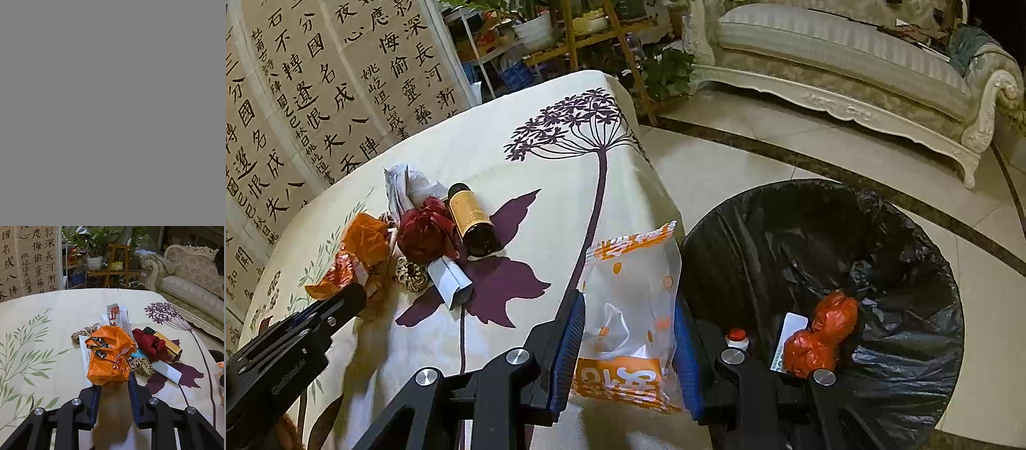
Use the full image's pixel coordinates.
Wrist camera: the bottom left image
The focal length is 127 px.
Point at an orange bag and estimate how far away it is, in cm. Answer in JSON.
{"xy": [110, 355], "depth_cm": 11.2}
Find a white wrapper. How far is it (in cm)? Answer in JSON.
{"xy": [120, 318], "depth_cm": 17.8}
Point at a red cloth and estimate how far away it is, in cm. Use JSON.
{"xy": [151, 345], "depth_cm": 14.9}
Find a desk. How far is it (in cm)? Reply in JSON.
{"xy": [30, 393], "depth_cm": 12.3}
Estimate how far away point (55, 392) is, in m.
0.131
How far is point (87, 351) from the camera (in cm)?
16.3
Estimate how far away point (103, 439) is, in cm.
10.1
